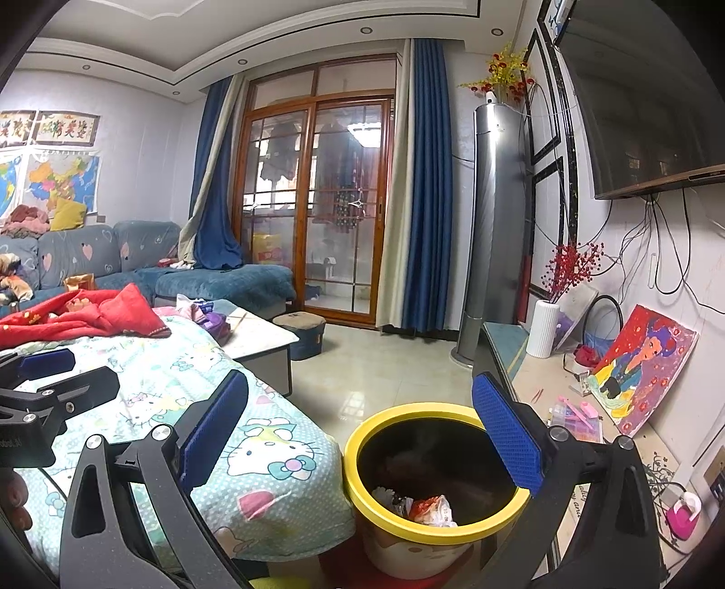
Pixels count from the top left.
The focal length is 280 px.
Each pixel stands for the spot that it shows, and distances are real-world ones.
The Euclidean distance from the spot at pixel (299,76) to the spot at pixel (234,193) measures one hundred fifty centimetres.
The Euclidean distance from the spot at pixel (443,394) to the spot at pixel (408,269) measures ninety-four centimetres.
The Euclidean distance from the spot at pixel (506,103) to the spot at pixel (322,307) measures two hundred forty centimetres.
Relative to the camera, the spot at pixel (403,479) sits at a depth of forty-four centimetres.
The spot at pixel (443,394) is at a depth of one hundred thirty-eight centimetres.
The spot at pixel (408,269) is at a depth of one hundred ninety-eight centimetres.
